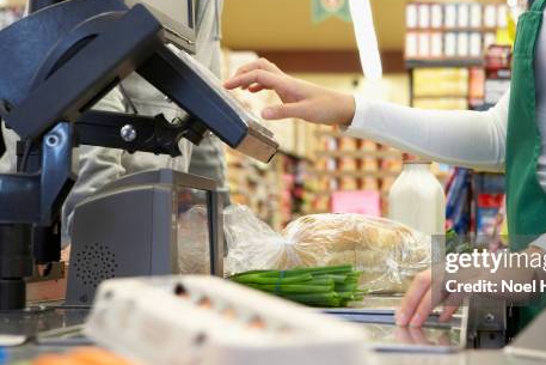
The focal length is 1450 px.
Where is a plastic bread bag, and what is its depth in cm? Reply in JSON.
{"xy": [329, 247], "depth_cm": 236.8}
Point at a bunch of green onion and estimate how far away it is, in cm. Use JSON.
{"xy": [307, 285], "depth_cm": 210.2}
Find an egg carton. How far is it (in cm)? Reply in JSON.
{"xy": [235, 342], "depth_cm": 116.8}
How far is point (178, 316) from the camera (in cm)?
120.3
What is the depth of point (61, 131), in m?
1.89
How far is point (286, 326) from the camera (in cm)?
121.2
